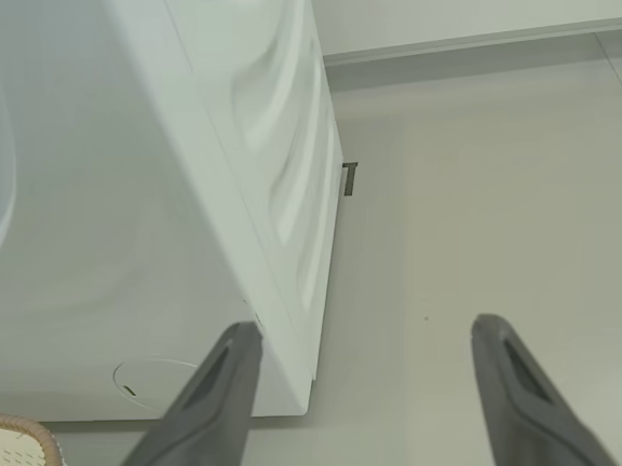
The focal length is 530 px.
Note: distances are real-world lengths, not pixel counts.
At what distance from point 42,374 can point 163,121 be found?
0.31 meters

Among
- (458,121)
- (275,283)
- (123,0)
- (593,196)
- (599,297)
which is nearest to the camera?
(123,0)

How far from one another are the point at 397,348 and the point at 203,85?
1.134 ft

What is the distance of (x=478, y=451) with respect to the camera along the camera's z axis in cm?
45.4

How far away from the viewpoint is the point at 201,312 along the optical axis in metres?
0.40

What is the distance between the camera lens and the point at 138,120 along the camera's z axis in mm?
285

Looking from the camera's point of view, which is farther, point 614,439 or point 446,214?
point 446,214

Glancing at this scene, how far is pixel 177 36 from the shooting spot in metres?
0.30

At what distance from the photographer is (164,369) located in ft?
1.50

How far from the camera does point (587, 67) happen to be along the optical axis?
2.883ft

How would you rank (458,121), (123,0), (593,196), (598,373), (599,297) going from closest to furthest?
(123,0) < (598,373) < (599,297) < (593,196) < (458,121)

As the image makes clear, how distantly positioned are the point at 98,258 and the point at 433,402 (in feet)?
1.07

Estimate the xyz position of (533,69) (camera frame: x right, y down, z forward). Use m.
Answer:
(0.386, -0.284, 0.907)

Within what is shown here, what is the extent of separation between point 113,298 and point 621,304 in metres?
0.49

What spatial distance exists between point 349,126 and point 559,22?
14.85 inches

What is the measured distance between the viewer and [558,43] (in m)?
0.95

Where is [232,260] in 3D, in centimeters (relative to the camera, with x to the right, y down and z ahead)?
(-5.0, 1.8, 35.5)

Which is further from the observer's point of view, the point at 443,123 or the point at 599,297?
the point at 443,123

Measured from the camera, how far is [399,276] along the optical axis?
632 millimetres

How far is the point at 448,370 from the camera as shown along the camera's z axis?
0.52 meters

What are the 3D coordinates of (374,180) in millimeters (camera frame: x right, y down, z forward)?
(93, -76, 780)

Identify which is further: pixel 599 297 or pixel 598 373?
pixel 599 297

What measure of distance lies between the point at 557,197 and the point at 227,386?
67.4 centimetres
